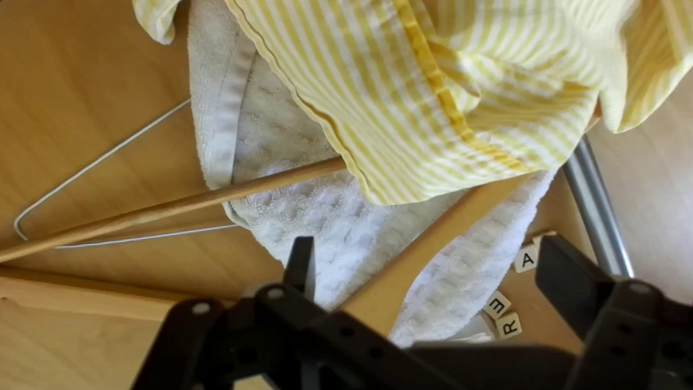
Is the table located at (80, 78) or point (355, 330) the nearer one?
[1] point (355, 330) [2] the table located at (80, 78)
1
